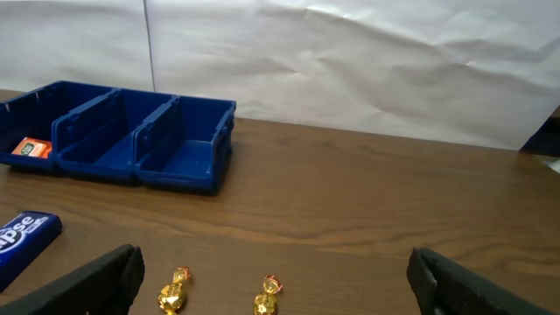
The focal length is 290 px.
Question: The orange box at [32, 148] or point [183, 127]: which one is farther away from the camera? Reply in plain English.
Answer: Between the orange box at [32, 148] and point [183, 127], the more distant from the lens is point [183, 127].

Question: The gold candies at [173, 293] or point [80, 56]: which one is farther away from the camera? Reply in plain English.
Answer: Between the gold candies at [173, 293] and point [80, 56], the more distant from the lens is point [80, 56].

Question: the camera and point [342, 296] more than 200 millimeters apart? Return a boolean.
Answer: true

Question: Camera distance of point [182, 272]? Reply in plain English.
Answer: Point [182, 272] lies at roughly 26.7 centimeters from the camera.

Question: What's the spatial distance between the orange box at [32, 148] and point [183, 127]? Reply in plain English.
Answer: In the real scene, the orange box at [32, 148] and point [183, 127] are separated by 20.4 centimeters, point to point.

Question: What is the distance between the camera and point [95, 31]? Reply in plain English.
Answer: The estimated depth of point [95, 31] from the camera is 54.7 centimeters.

